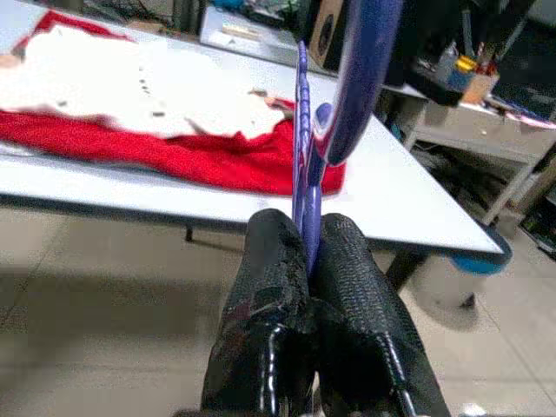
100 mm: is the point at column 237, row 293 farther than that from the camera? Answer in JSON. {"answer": false}
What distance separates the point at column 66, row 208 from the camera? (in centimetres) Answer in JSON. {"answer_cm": 29}
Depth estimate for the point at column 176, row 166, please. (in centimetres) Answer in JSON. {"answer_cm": 34}
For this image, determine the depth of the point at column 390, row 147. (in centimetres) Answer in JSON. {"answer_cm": 60}
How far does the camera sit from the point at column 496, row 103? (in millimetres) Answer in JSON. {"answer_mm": 1115}
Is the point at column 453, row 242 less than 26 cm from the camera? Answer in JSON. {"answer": false}
